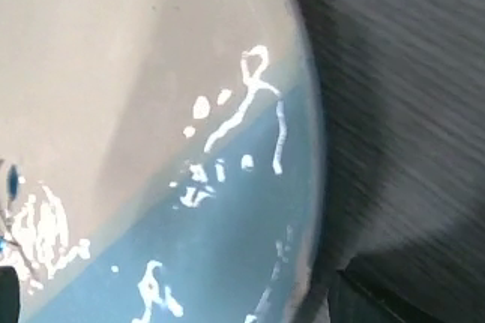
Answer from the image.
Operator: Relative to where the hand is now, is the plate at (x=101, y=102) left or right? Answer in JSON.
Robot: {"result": "left"}
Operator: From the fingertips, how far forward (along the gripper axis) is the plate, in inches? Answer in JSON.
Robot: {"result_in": 2.4}
